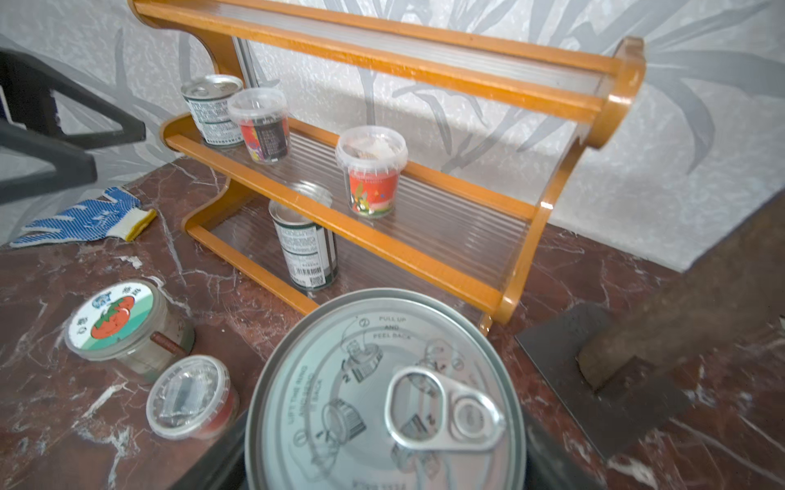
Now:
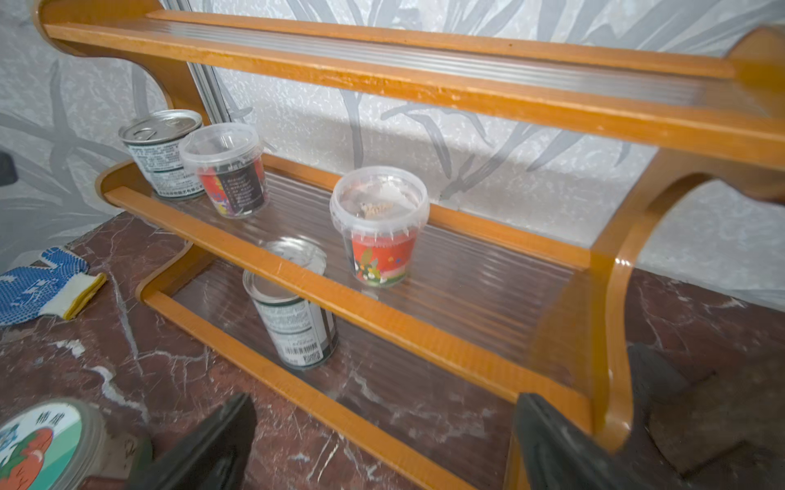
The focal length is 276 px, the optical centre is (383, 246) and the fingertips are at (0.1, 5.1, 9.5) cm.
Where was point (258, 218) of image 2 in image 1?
[282, 165]
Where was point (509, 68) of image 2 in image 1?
[464, 56]
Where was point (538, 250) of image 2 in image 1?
[495, 203]
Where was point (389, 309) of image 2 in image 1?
[373, 231]
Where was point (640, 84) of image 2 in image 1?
[543, 72]
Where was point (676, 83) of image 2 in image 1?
[571, 73]
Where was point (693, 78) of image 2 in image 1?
[586, 70]
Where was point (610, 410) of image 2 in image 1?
[505, 294]
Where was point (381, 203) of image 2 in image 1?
[372, 151]
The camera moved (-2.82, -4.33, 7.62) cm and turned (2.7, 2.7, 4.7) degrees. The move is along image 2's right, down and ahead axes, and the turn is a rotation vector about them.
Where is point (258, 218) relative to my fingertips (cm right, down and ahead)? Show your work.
Match in image 1: (282, 165)
Lens distortion: small, but non-square pixels can throw off triangulation
Estimated depth ~ 28.4 cm
Right of the camera ~ -12.9 cm
Down from the camera ~ -2.7 cm
Offset = (right, down, depth) - fingertips = (-12.9, -2.7, 28.4) - (0.1, 5.1, 9.5) = (-13.0, -7.8, 18.9) cm
Between the fingers? no
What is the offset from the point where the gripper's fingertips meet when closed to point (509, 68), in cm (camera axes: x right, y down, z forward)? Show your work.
Match in image 1: (464, 56)
Lens distortion: small
Without the rotation = (464, 56) rotated by (-2.7, -2.7, -4.7) degrees = (433, 71)
Shift in x = 433 - 509 = -76 px
Pixels from centre = 433 - 383 = 50 px
Depth = (focal length * move right - pixels from centre * move ahead) / shift = (276 * (-2.82) - 50 * 7.62) / (-76) = (-778.32 - 381) / (-76) = -1159.32 / (-76) = 15.3 cm
Right of the camera ~ 7.0 cm
Down from the camera ~ -9.3 cm
Offset = (right, down, depth) - fingertips = (7.0, -9.3, 15.3) - (0.1, 5.1, 9.5) = (6.9, -14.4, 5.8) cm
Between the fingers? no
